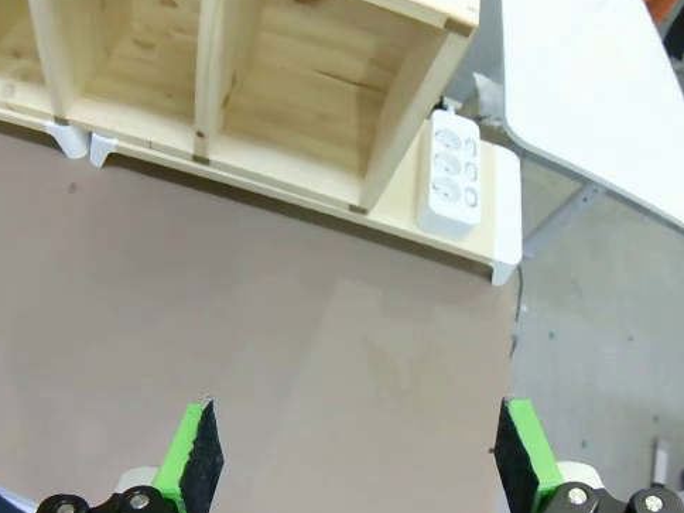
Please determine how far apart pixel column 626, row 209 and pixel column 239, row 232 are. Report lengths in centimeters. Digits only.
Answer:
224.9
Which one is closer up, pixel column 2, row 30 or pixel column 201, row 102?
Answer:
pixel column 201, row 102
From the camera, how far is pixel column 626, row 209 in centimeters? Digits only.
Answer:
224.5
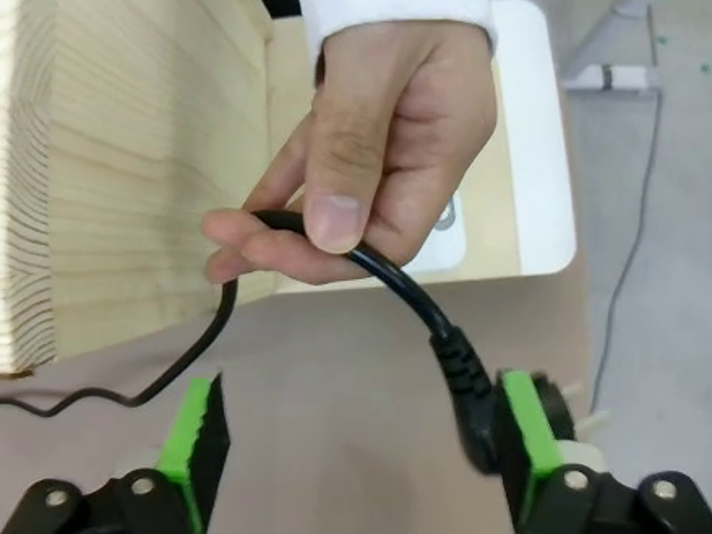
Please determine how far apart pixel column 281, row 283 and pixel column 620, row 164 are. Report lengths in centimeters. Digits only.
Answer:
118.9
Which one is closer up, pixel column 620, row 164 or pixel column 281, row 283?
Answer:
pixel column 281, row 283
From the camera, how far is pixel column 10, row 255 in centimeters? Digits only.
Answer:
11.5
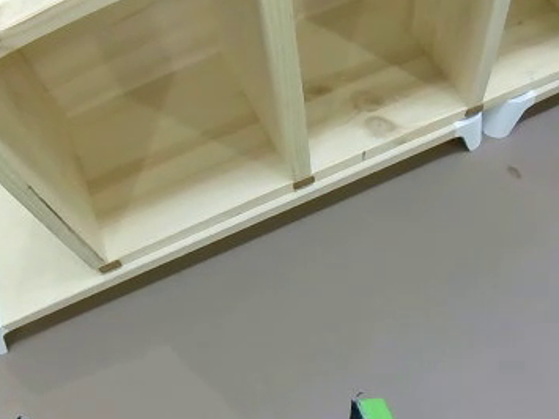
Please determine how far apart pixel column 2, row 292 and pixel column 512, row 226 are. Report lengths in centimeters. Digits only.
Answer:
50.9
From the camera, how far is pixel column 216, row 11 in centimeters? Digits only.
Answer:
49.4
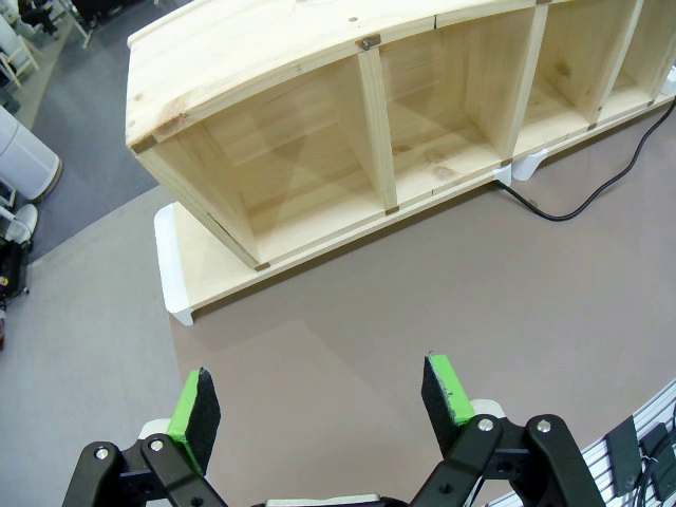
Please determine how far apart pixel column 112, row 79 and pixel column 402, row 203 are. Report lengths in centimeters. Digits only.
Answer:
294.7
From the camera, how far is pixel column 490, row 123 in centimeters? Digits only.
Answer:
48.0
